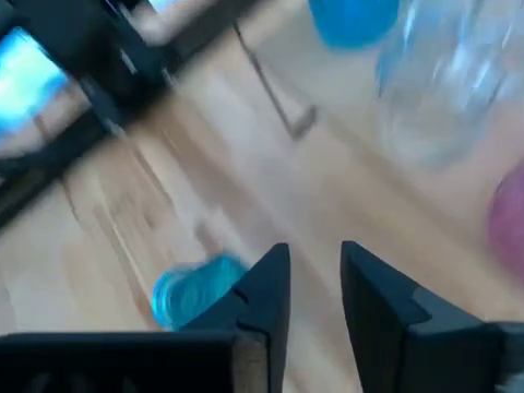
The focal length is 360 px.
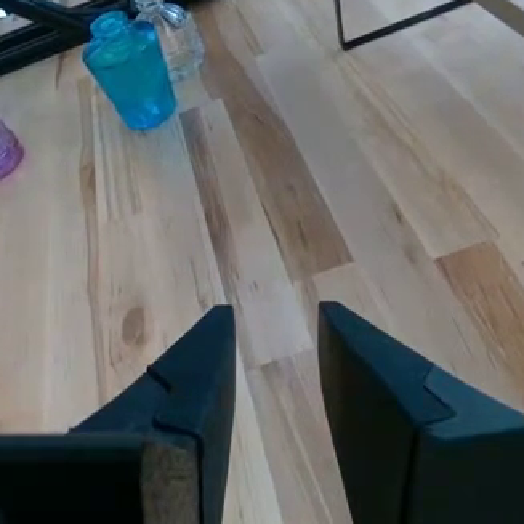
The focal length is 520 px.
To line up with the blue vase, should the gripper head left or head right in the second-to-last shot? right
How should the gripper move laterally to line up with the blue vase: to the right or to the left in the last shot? left
